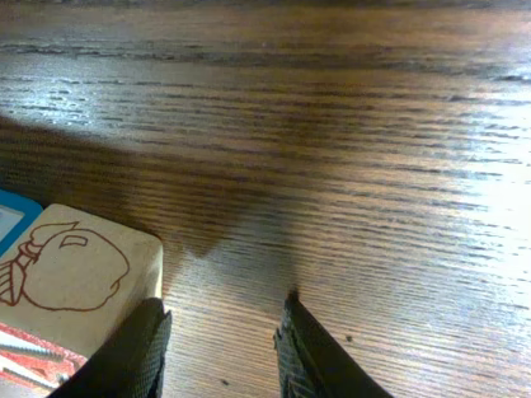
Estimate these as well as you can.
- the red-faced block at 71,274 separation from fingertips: 3.4 centimeters
